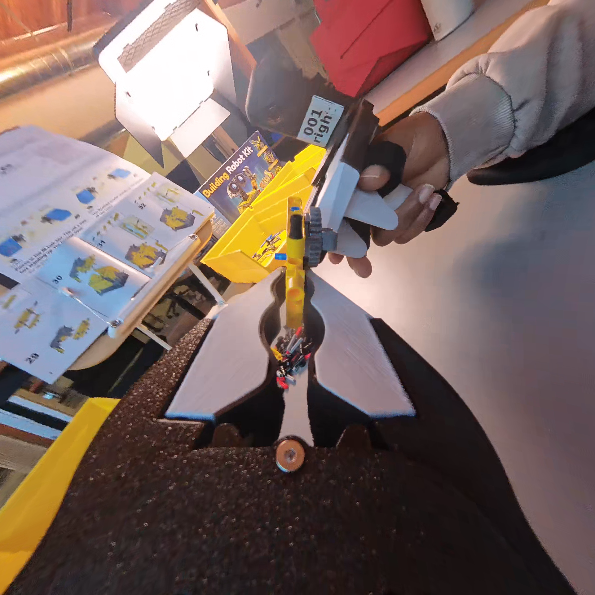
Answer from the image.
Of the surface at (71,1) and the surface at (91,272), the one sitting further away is the surface at (71,1).
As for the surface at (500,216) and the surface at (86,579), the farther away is the surface at (500,216).
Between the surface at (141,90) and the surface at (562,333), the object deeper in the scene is the surface at (141,90).
